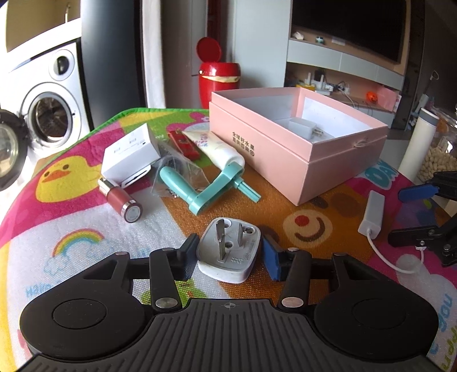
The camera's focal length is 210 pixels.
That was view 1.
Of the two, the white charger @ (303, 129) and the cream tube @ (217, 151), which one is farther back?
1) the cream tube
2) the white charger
2
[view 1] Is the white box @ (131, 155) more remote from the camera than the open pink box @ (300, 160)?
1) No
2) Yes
2
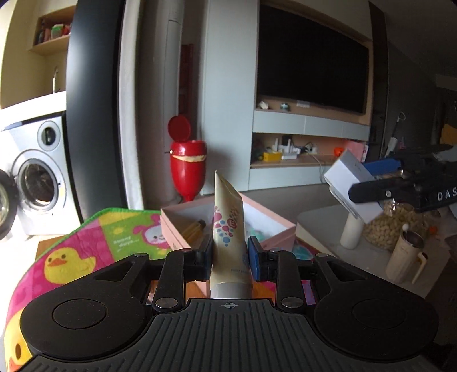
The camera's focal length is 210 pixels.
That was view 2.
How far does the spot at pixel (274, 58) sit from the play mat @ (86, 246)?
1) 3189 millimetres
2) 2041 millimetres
2
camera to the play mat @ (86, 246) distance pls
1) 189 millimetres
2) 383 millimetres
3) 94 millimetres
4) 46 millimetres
2
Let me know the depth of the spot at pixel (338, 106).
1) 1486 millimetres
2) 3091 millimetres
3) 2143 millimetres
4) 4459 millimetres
3
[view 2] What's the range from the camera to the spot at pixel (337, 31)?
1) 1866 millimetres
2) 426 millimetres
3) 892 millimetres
1
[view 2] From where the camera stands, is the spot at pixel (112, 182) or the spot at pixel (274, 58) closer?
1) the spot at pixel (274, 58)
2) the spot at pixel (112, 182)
2
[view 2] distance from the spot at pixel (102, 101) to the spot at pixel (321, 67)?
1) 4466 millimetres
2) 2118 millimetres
2
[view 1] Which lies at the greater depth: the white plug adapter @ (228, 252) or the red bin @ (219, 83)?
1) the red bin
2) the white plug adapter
1
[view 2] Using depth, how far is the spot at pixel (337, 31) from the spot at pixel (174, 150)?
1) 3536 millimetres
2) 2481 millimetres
2
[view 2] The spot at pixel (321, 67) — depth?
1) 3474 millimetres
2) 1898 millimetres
2
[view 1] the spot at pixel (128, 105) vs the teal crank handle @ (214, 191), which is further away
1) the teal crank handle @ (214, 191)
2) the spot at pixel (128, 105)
2
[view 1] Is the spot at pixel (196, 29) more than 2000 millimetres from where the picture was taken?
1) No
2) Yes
1
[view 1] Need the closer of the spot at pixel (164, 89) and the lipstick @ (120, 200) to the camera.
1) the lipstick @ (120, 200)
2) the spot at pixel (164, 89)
1
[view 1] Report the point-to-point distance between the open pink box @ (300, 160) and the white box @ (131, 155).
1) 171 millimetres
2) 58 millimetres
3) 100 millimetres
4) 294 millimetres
1
